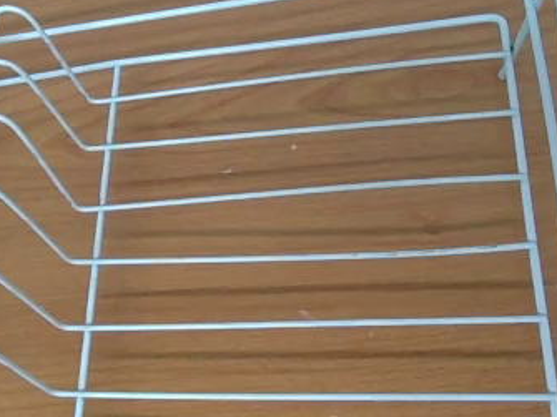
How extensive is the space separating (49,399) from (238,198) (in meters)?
0.134

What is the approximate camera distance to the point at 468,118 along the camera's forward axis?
0.314 metres

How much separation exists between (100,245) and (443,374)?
176 mm

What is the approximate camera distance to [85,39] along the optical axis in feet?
1.256

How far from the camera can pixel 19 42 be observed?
0.394 meters

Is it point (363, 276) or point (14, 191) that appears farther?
point (14, 191)

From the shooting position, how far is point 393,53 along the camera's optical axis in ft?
1.101

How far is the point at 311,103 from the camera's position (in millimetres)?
335

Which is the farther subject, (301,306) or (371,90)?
(371,90)

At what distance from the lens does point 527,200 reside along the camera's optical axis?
294 millimetres

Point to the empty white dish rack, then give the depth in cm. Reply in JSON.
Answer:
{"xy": [333, 203], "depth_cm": 31.3}

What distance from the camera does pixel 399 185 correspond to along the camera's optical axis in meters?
0.306

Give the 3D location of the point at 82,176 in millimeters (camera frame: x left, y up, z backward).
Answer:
(107, 17, -349)

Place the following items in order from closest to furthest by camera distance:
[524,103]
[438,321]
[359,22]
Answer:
[438,321] < [524,103] < [359,22]

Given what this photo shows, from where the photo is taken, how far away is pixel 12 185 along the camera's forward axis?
35.6 cm

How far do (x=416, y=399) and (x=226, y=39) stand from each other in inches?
8.37

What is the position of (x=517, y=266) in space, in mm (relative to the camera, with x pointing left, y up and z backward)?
(-102, -25, -285)

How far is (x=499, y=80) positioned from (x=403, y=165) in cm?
6.2
